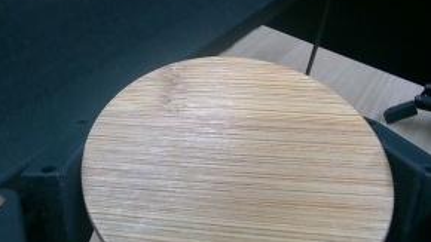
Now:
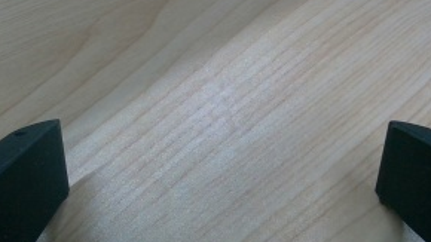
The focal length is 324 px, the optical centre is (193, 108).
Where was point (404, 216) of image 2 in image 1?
on the gripper
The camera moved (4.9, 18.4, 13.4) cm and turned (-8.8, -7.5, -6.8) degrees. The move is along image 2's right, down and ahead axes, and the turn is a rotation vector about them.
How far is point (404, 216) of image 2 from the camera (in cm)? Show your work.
In image 1: it moves with the camera, so can't triangulate
Depth ≈ 8.5 cm
